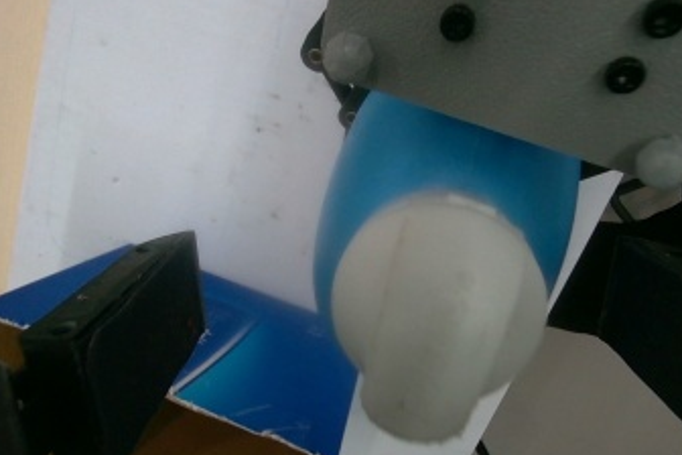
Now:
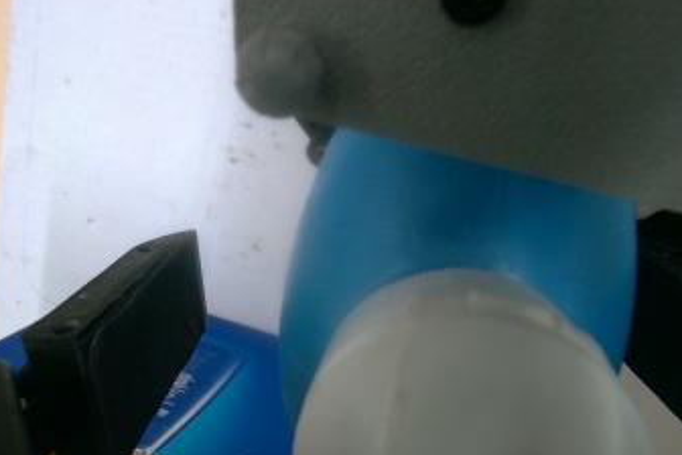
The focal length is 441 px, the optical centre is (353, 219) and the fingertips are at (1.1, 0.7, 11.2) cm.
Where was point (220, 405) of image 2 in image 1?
[236, 358]
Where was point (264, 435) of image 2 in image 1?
[278, 388]
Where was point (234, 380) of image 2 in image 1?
[248, 338]
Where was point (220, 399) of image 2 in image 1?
[236, 352]
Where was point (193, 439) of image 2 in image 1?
[213, 384]
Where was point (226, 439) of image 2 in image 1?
[242, 388]
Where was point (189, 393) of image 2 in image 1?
[207, 344]
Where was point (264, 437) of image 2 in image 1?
[278, 390]
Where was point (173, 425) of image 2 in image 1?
[194, 370]
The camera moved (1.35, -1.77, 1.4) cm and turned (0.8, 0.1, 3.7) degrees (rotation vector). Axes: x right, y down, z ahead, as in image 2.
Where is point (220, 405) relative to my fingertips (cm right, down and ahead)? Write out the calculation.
In image 1: (236, 358)
Lens distortion: small
With the camera's turn undone = (236, 358) rotated by (-0.8, -0.1, -3.7) degrees = (244, 372)
Disparity in y = 372 - 405 = -33 px
Pixels from centre = 372 - 219 = 153 px
Depth = (focal length * move down - pixels from centre * move ahead) / disparity = (441 * (-1.77) - 153 * 1.4) / (-33) = (-780.57 - 214.2) / (-33) = -994.77 / (-33) = 30.1 cm
Right of the camera = (x - centre x) * depth / focal length = (220 - 353) * 30.1 / 441 = -9.1 cm
Down from the camera = (y - centre y) * depth / focal length = (405 - 219) * 30.1 / 441 = 12.7 cm
From the fingertips = (right, down, depth) - fingertips = (-9.1, 12.7, 30.1) - (1.1, 0.7, 11.2) = (-10.2, 12.0, 18.9) cm
Would the fingertips close on that exact spot? no
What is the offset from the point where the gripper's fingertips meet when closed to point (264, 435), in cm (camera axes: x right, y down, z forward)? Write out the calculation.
In image 1: (278, 388)
Lens distortion: small
With the camera's turn undone = (278, 388) rotated by (-0.8, -0.1, -3.7) degrees = (288, 400)
Disparity in y = 400 - 435 = -35 px
Pixels from centre = 400 - 219 = 181 px
Depth = (focal length * move down - pixels from centre * move ahead) / disparity = (441 * (-1.77) - 181 * 1.4) / (-35) = (-780.57 - 253.4) / (-35) = -1033.97 / (-35) = 29.5 cm
Right of the camera = (x - centre x) * depth / focal length = (264 - 353) * 29.5 / 441 = -6.0 cm
Down from the camera = (y - centre y) * depth / focal length = (435 - 219) * 29.5 / 441 = 14.4 cm
From the fingertips = (right, down, depth) - fingertips = (-6.0, 14.4, 29.5) - (1.1, 0.7, 11.2) = (-7.1, 13.7, 18.3) cm
Would the fingertips close on that exact spot? no
